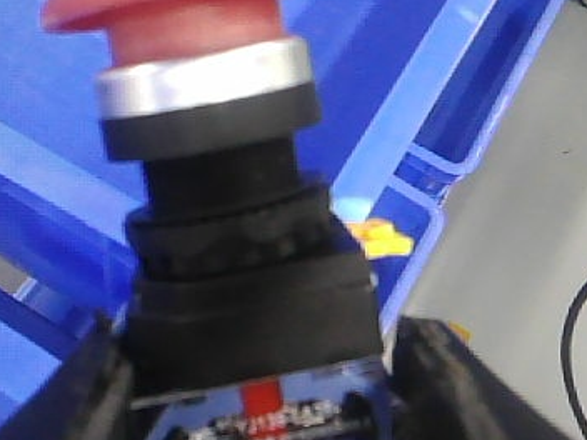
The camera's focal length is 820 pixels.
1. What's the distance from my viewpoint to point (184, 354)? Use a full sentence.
Point (184, 354) sits 11.0cm from the camera.
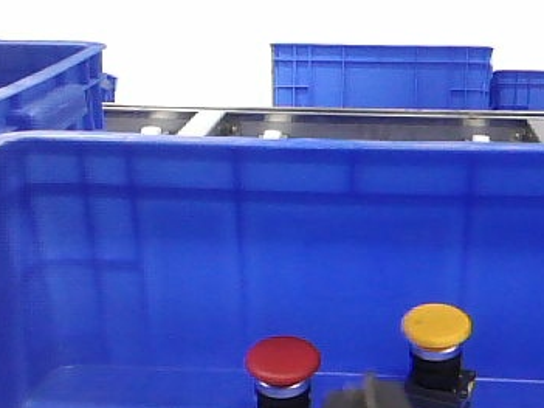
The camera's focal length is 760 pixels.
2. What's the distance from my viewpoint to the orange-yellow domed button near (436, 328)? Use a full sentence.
The orange-yellow domed button near (436, 328) sits 40.6cm from the camera.
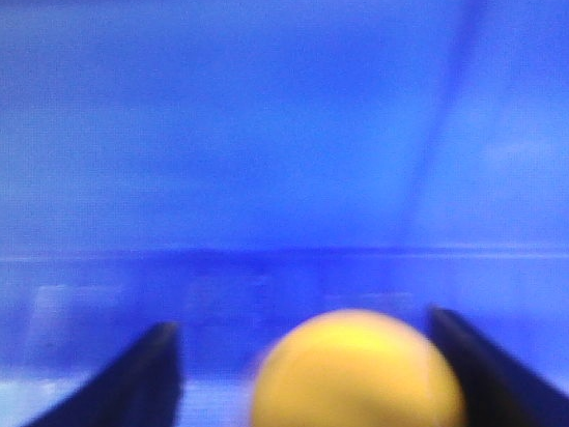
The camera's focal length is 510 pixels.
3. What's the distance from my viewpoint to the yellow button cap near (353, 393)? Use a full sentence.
The yellow button cap near (353, 393) sits 9.0cm from the camera.
